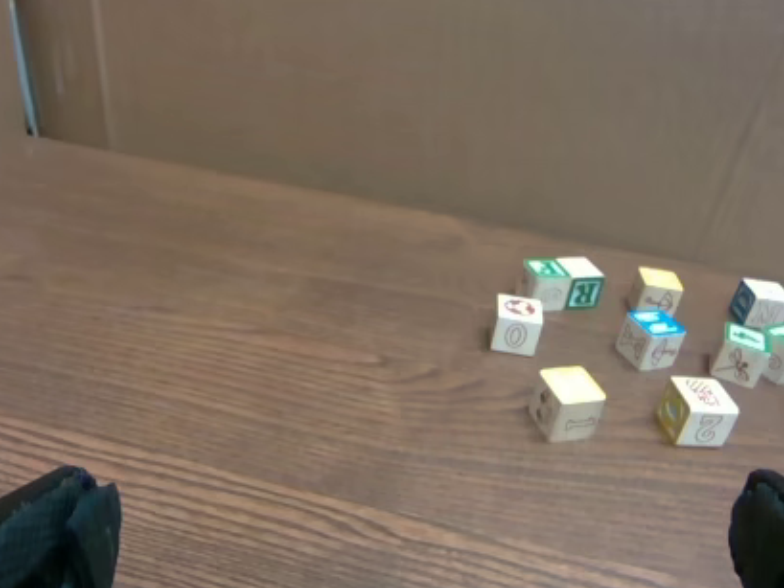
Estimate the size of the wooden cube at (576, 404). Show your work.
Real size: about 4.2 cm
Edge pixels: (530, 404), (604, 404)
Size in pixels = 604 - 530 = 74 px
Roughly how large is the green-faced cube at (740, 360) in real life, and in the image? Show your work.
Real size: about 3.7 cm
Edge pixels: (734, 381), (751, 330)
Size in pixels = sqrt((751 - 734)^2 + (381 - 330)^2) = 54 px
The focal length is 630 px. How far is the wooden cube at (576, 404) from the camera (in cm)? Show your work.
Distance from the camera = focal length * real size / size in pixels = 630 * 4.2 / 74 = 35.8 cm
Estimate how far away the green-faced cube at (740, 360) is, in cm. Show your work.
Distance from the camera = focal length * real size / size in pixels = 630 * 3.7 / 54 = 43.2 cm
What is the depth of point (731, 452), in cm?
36.8
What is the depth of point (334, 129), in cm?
64.0
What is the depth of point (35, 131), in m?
0.75
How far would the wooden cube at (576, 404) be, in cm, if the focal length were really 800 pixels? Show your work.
Distance from the camera = focal length * real size / size in pixels = 800 * 4.2 / 74 = 45.4 cm
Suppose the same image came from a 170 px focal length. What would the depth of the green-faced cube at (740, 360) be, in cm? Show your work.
Distance from the camera = focal length * real size / size in pixels = 170 * 3.7 / 54 = 11.6 cm
